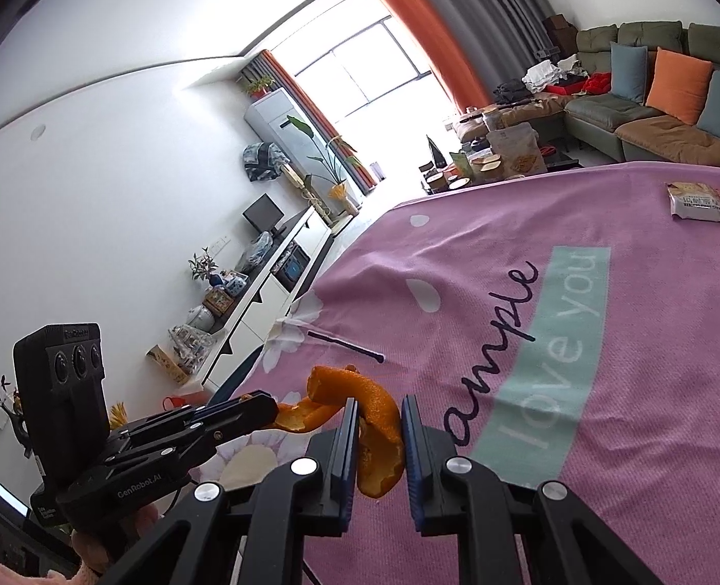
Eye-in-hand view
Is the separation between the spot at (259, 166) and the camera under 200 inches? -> yes
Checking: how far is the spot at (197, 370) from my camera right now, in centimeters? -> 159.3 centimeters
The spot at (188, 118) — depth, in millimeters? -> 2335 millimeters
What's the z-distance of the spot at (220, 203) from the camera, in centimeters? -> 243.4 centimeters
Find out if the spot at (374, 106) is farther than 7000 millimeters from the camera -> no
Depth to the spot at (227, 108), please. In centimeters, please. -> 283.1 centimeters
